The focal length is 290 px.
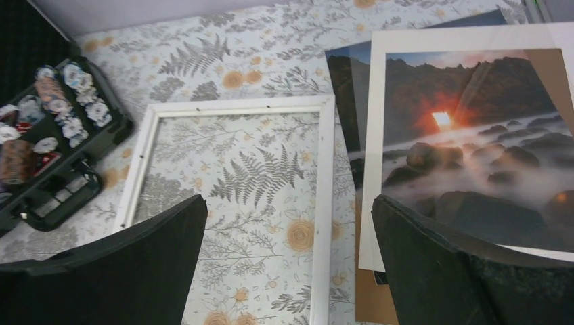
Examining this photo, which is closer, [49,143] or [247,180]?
[247,180]

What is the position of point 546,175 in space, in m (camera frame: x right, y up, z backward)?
(0.338, -0.013, -0.381)

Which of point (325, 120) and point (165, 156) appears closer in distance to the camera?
point (325, 120)

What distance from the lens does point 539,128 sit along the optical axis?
1.325 ft

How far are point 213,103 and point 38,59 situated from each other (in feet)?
1.239

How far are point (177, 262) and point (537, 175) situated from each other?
461 mm

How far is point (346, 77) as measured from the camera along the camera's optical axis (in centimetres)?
49.7

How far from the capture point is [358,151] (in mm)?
447

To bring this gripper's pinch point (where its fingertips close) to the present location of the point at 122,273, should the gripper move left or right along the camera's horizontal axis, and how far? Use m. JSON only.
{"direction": "left", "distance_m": 0.043}

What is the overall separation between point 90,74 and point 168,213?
1.909 feet

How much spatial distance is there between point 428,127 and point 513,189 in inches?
5.39

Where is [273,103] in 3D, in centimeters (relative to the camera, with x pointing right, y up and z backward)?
(-2.7, 10.4, -48.7)

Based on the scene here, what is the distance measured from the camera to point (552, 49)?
440 mm

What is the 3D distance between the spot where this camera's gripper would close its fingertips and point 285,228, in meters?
0.291

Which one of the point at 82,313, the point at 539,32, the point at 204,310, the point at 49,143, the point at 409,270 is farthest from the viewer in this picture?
the point at 49,143

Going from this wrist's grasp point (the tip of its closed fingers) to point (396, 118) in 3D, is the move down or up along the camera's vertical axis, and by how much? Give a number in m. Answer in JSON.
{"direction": "up", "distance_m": 0.092}

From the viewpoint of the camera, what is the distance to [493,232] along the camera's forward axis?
37.1 centimetres

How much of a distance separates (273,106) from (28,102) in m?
0.477

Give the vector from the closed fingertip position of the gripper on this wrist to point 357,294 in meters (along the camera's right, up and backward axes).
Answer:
(0.088, -0.150, -0.230)

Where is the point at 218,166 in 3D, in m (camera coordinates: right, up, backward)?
(-0.118, -0.001, -0.489)

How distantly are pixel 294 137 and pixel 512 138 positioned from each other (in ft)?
1.029

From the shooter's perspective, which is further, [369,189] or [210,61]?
[210,61]

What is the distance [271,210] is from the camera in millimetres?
444

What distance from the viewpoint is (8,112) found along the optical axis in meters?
0.554

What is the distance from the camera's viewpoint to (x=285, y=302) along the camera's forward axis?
39.5 centimetres

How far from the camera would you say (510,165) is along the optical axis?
1.295 feet

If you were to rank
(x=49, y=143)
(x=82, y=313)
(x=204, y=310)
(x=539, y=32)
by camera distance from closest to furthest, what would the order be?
(x=82, y=313) → (x=204, y=310) → (x=539, y=32) → (x=49, y=143)
